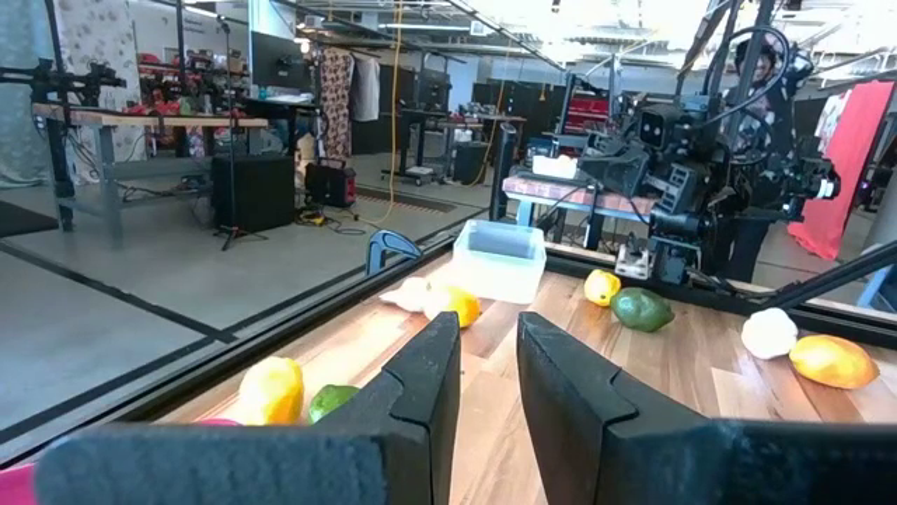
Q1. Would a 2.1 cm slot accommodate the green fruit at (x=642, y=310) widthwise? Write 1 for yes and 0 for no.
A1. 0

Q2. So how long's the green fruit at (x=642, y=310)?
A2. 7.6 cm.

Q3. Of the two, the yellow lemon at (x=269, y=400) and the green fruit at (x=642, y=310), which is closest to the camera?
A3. The yellow lemon.

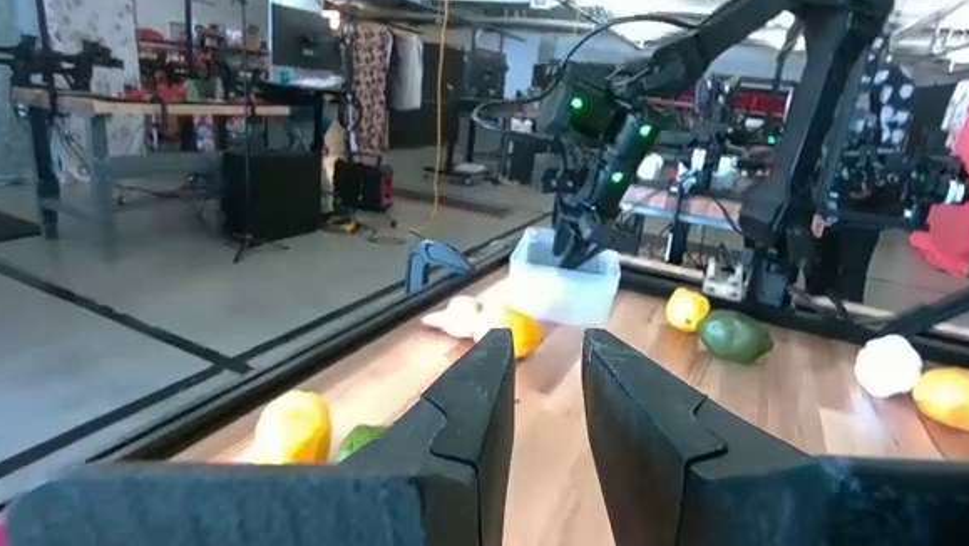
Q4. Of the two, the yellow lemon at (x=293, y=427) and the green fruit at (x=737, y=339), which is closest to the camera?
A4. The yellow lemon.

